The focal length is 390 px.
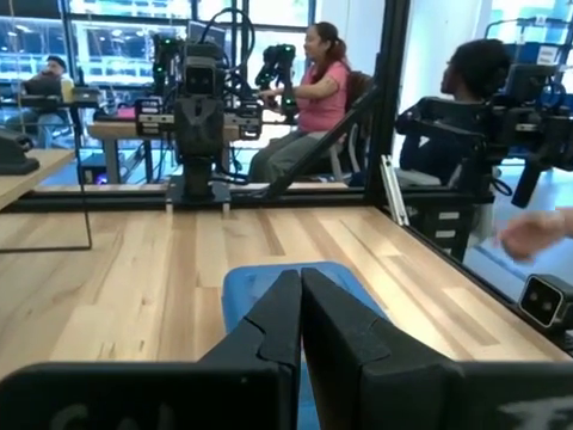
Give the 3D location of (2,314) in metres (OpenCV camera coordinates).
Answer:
(-0.306, 0.108, 0.394)

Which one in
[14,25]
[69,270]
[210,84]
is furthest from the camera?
[14,25]

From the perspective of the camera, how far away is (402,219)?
75.2 centimetres

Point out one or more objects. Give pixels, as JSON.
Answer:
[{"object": "seated person", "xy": [321, 84]}]

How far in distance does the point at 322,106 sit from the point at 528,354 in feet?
6.776

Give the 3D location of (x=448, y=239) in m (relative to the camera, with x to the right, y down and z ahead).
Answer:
(0.366, 0.056, 0.901)

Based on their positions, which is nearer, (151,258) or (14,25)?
(151,258)

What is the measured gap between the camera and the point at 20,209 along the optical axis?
0.682 metres

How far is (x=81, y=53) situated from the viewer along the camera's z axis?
3.425m

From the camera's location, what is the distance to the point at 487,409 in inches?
1.47

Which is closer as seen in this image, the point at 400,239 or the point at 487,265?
the point at 400,239

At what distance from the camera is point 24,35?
3.296 meters

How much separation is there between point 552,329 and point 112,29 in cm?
396.3

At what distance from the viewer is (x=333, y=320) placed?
7.4 cm

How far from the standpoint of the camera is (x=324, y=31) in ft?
7.373

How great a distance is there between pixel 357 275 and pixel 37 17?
13.215ft

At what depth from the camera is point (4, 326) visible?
0.375m

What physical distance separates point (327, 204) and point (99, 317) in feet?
1.710
